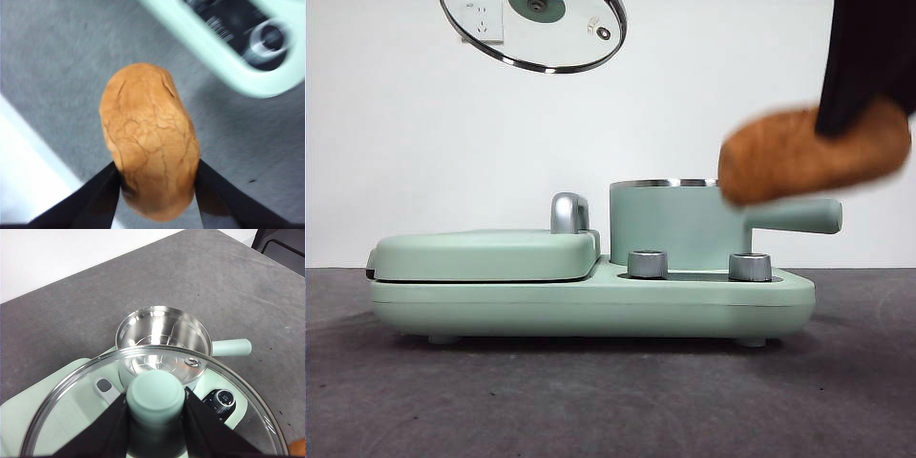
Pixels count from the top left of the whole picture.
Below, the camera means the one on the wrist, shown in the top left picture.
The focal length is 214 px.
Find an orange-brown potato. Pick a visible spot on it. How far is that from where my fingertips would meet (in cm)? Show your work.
Where the fingertips would meet: pixel (157, 165), depth ≈ 12.3 cm
Orange-brown potato: pixel (150, 143), depth ≈ 10.0 cm
Ahead = object depth - fingertip depth = 10.0 - 12.3 = -2.3 cm
Right of the fingertips ≈ -0.4 cm
Down from the fingertips ≈ -1.6 cm
Total distance = sqrt(ahead^2 + right^2 + down^2) = sqrt((-2.3)^2 + (-0.4)^2 + (-1.6)^2) = 2.8 cm
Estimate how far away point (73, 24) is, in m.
0.287
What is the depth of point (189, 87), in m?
0.267
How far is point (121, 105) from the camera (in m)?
0.111
